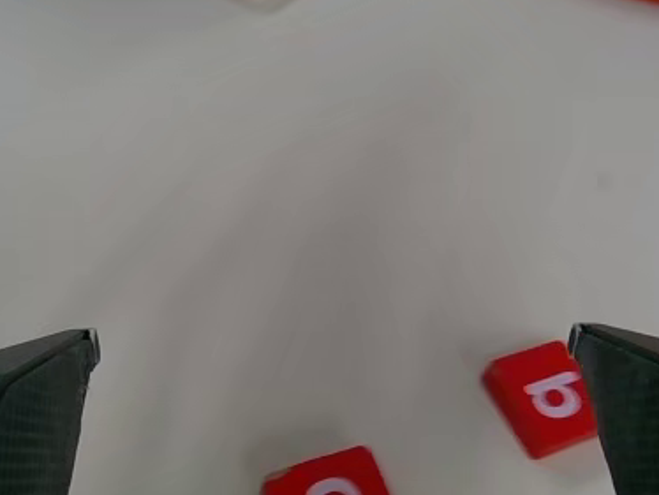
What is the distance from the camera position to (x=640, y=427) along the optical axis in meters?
0.09

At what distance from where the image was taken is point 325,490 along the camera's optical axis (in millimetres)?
177

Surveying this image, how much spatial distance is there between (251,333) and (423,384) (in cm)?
5.6

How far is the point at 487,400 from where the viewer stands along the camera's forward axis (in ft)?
0.71

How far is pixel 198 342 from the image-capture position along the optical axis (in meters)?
0.21

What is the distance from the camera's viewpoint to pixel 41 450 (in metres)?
0.08

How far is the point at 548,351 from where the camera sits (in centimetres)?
22.4

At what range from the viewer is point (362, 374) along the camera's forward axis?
0.21 metres

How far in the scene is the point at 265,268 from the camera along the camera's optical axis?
23.3cm

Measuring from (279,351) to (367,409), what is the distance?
0.105 ft

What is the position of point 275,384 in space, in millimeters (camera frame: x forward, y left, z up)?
(204, 16, -41)

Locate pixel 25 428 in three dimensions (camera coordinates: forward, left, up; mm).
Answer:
(74, 33, -20)

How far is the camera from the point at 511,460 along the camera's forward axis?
0.666ft

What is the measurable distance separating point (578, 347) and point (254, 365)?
0.393ft

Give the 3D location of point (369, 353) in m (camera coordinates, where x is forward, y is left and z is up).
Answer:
(0.219, -0.012, -0.033)
